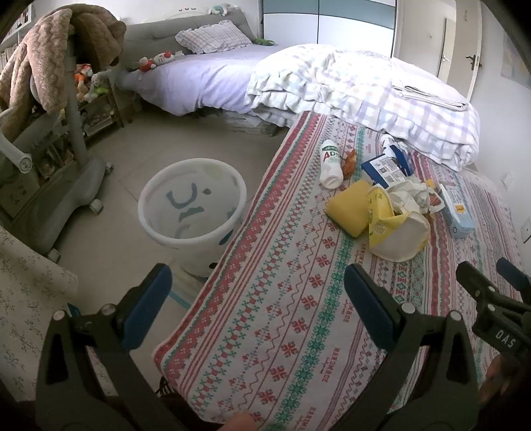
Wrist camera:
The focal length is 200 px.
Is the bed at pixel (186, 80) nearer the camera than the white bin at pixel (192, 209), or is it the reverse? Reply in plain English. Depth-wise, of the bed at pixel (186, 80) and the white bin at pixel (192, 209), the nearer is the white bin.
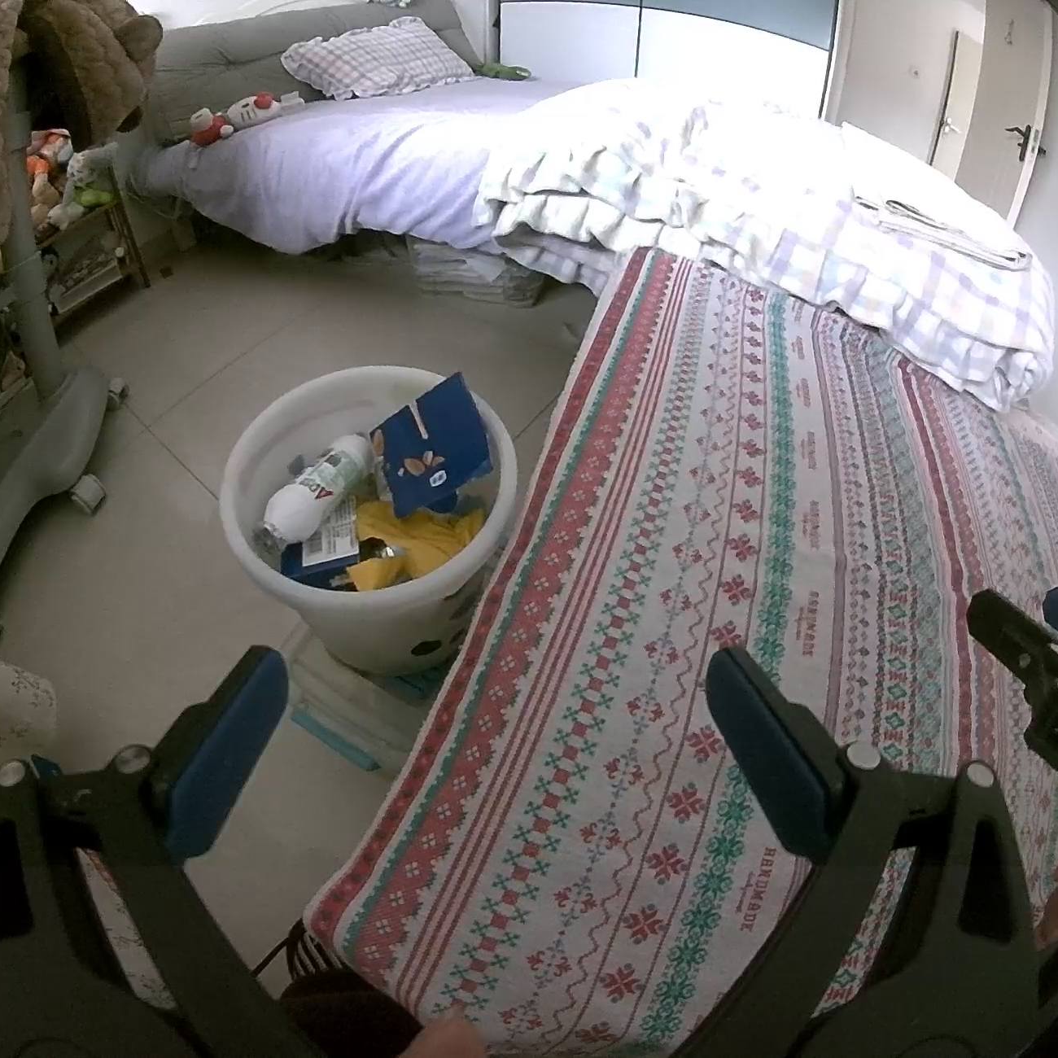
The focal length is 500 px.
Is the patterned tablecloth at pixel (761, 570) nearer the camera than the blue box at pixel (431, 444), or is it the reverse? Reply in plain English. Depth-wise, of the patterned tablecloth at pixel (761, 570) and the blue box at pixel (431, 444), the nearer is the patterned tablecloth.
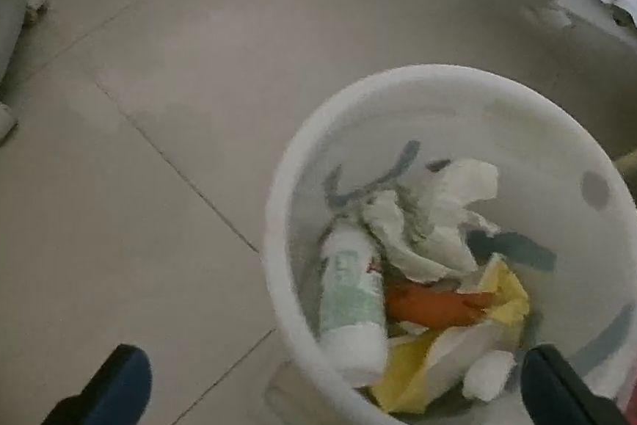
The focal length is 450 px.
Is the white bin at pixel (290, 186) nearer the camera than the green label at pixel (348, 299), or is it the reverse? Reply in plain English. Depth-wise, of the white bin at pixel (290, 186) and the green label at pixel (348, 299), the nearer is the white bin.
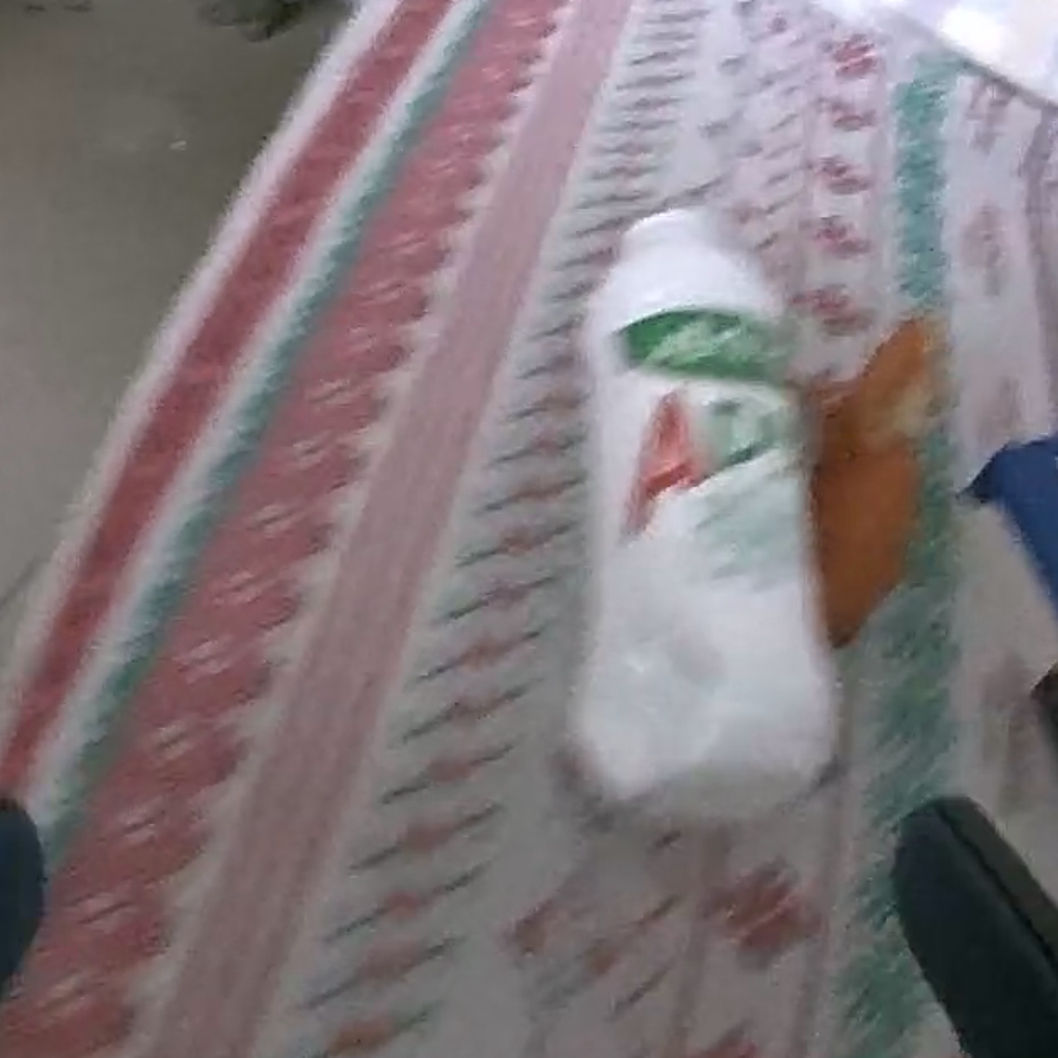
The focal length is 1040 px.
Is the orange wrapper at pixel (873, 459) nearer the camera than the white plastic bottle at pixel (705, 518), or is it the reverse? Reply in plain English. Depth-wise, of the orange wrapper at pixel (873, 459) and the white plastic bottle at pixel (705, 518), the nearer is the white plastic bottle.
